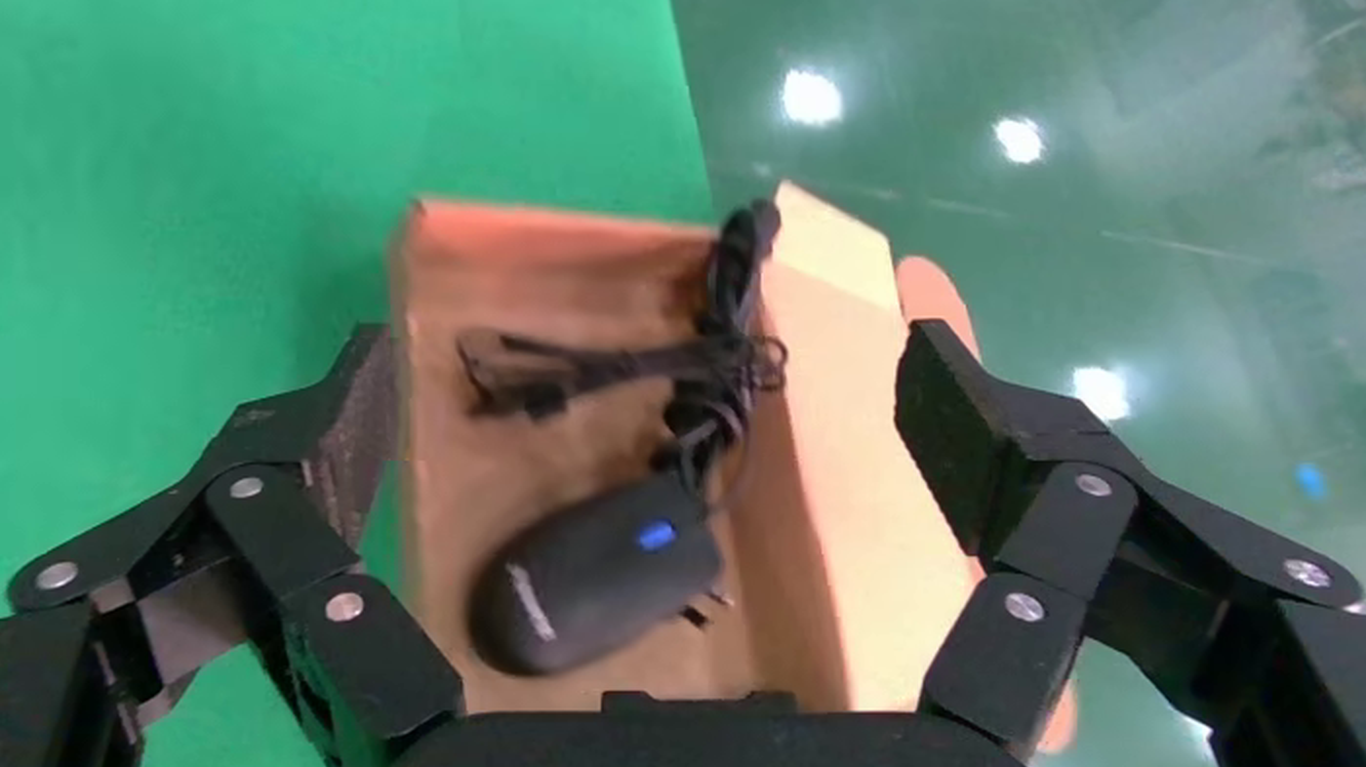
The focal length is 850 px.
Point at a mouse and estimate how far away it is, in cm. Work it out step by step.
Position in the image: (602, 572)
Edge pixels: (471, 633), (706, 525)
Apparent span = √((706 - 471)² + (633 - 525)²) = 259 px
True span ≈ 11.5 cm
Distance from the camera = focal length · true span / apparent span = 850 · 11.5 / 259 = 37.7 cm
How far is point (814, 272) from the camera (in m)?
0.49
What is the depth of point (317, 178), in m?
0.40
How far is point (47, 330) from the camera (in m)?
0.32
